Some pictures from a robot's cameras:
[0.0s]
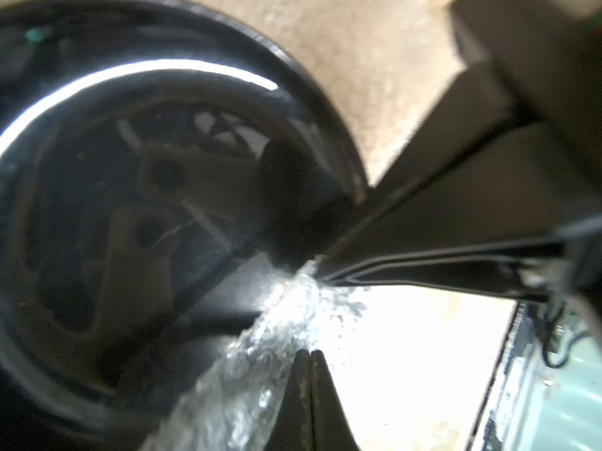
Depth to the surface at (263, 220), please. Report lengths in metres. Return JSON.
{"value_m": 0.113}
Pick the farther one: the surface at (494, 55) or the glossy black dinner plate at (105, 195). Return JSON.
{"value": "glossy black dinner plate at (105, 195)"}
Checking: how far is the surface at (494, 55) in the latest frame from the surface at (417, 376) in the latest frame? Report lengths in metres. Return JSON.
{"value_m": 0.175}
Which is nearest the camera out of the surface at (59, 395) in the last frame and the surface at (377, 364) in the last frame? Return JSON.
{"value": "surface at (59, 395) in the last frame"}
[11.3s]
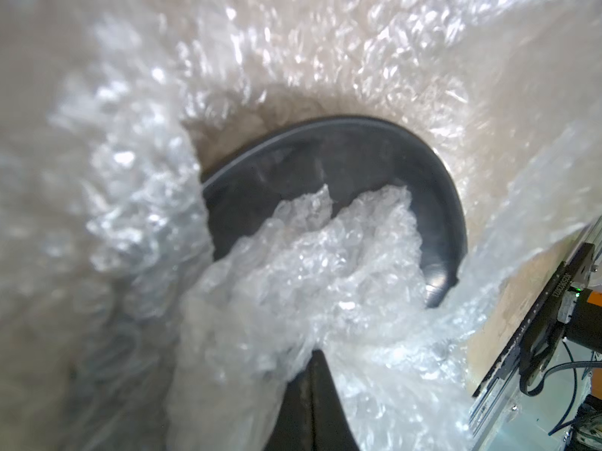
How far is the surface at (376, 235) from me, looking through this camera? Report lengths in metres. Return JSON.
{"value_m": 0.098}
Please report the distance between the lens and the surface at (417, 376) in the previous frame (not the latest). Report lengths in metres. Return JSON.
{"value_m": 0.167}
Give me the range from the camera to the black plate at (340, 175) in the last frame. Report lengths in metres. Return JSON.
{"value_m": 0.088}
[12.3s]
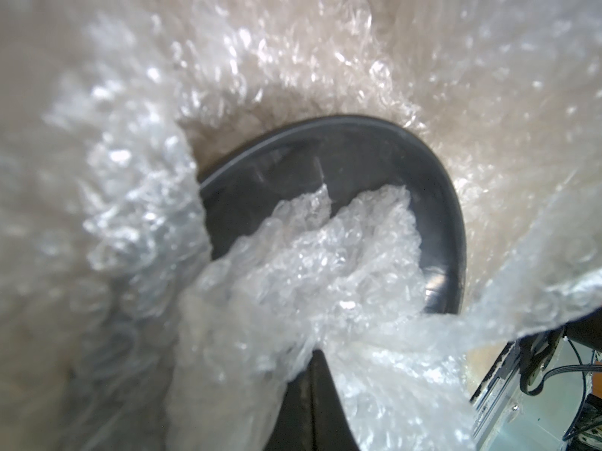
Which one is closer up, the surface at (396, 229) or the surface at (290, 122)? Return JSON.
{"value": "surface at (290, 122)"}
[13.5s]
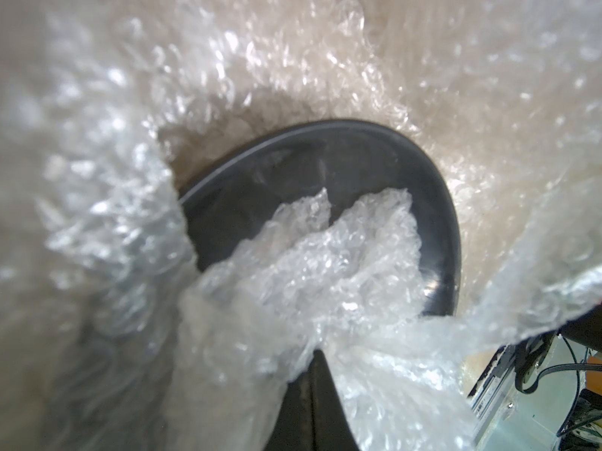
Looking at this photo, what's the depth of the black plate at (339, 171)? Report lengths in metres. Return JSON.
{"value_m": 0.091}
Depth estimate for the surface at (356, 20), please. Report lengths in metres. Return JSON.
{"value_m": 0.080}
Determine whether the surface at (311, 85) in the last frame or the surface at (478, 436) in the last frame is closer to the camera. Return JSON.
{"value": "surface at (311, 85) in the last frame"}
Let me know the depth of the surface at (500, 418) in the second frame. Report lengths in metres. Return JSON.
{"value_m": 0.265}
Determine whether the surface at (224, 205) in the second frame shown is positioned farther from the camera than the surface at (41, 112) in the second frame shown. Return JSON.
{"value": true}
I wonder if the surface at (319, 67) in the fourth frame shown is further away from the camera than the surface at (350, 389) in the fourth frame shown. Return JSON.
{"value": false}
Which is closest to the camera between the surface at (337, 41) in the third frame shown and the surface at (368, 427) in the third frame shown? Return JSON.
{"value": "surface at (337, 41) in the third frame shown"}
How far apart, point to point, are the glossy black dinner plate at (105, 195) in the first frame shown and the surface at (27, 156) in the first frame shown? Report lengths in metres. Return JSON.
{"value_m": 0.022}
